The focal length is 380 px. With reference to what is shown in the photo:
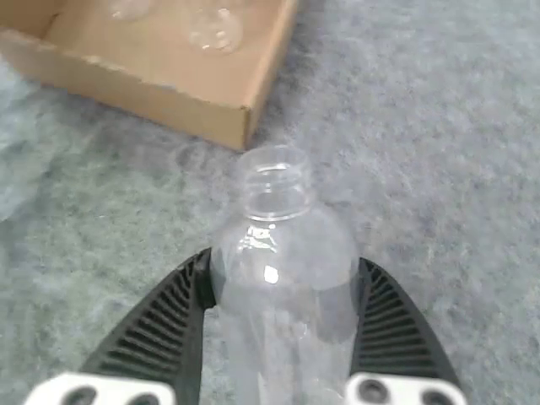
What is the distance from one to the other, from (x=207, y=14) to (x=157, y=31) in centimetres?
3.9

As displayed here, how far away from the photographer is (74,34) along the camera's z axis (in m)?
0.270

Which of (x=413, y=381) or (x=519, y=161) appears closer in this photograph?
(x=413, y=381)

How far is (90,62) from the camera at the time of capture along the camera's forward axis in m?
0.202

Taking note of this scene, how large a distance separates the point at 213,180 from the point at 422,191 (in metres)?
0.131

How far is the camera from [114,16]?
0.275m

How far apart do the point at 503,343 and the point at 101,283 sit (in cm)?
22.5

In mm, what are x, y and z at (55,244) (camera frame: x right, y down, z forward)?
(-123, 23, 212)

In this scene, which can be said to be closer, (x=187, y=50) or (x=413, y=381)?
(x=413, y=381)

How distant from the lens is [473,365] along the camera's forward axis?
0.210 meters

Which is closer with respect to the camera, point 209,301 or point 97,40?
point 209,301

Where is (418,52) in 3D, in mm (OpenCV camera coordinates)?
(102, -109, 276)

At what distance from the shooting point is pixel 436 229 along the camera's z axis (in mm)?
232

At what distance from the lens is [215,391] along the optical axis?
0.641 ft

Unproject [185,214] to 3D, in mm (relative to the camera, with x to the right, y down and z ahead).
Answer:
(-54, 7, 223)

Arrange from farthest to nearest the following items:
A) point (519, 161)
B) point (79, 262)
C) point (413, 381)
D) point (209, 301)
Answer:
point (519, 161) → point (79, 262) → point (209, 301) → point (413, 381)

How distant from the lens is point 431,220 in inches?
9.21

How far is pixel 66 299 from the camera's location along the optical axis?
0.203 m

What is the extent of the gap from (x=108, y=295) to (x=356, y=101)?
0.193 m

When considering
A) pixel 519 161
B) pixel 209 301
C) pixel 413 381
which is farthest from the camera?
pixel 519 161

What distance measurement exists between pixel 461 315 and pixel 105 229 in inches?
8.22

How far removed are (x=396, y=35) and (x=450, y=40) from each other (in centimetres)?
4.0

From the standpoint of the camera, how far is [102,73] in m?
0.208
